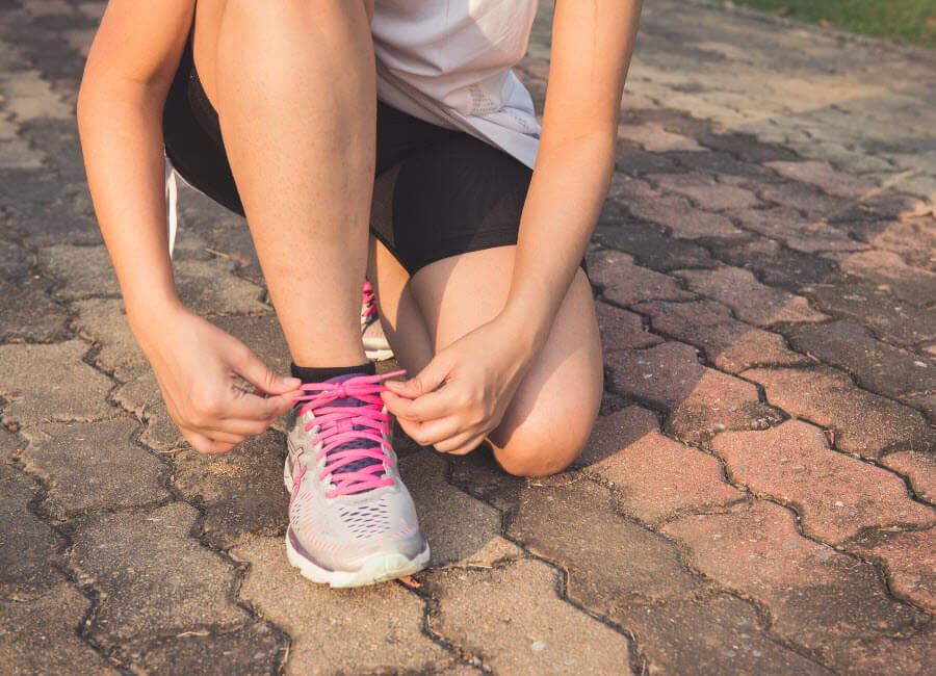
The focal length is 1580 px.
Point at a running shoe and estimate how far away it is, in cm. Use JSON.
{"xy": [347, 488], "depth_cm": 118.4}
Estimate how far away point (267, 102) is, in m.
1.158
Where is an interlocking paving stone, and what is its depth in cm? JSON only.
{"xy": [337, 619], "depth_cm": 114.1}
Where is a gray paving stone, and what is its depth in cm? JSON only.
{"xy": [521, 621], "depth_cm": 114.5}
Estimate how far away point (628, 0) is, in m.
1.298
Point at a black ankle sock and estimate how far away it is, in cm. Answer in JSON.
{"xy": [328, 371], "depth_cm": 121.1}
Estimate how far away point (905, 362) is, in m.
1.569
